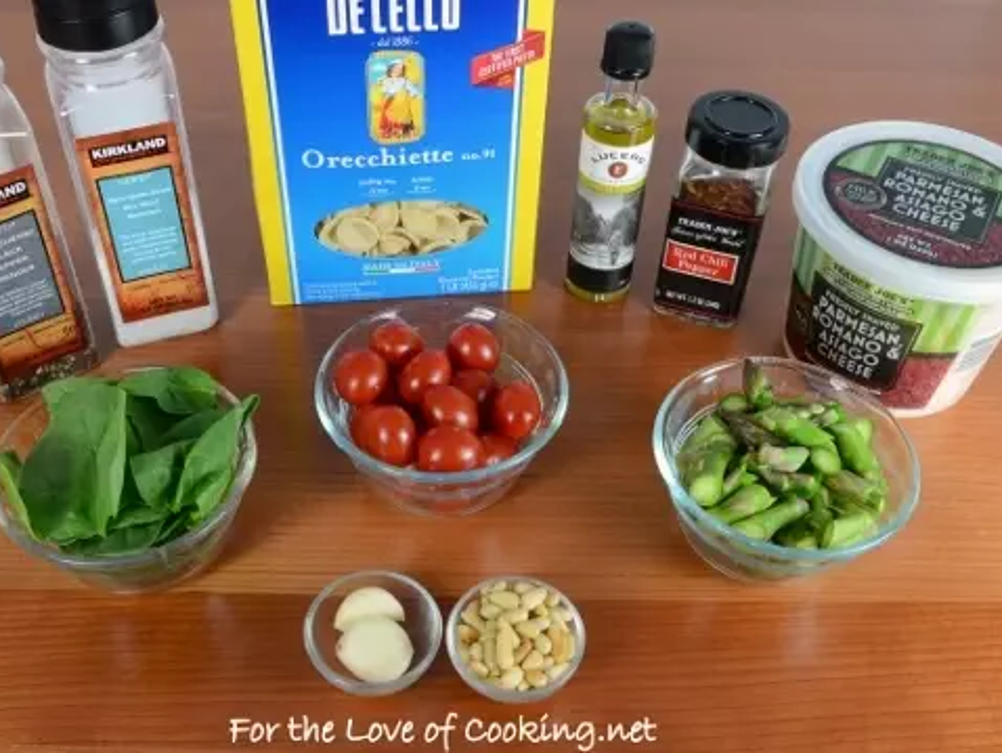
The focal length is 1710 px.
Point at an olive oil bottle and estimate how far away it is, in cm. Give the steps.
Position in the image: (613, 168)
Edge pixels: (594, 300), (634, 22)
Size in pixels = sqrt((634 - 594)^2 + (300 - 22)^2) = 281 px
True size ≈ 13.8 cm
Depth = focal length * true size / size in pixels = 1710 * 13.8 / 281 = 84.0 cm
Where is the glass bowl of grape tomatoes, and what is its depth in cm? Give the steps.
Position in the image: (441, 403)
Edge pixels: (315, 401), (567, 401)
Size in pixels = 567 - 315 = 252 px
True size ≈ 11.7 cm
Depth = focal length * true size / size in pixels = 1710 * 11.7 / 252 = 79.4 cm
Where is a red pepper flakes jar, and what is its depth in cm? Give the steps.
Position in the image: (720, 206)
Edge pixels: (692, 319), (747, 93)
Size in pixels = sqrt((747 - 692)^2 + (319 - 93)^2) = 233 px
True size ≈ 11.3 cm
Depth = focal length * true size / size in pixels = 1710 * 11.3 / 233 = 82.9 cm
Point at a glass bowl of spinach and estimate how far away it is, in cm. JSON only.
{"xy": [126, 475], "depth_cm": 73.2}
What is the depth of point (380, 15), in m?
0.790
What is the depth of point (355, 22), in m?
0.791
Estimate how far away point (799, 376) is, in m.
0.820
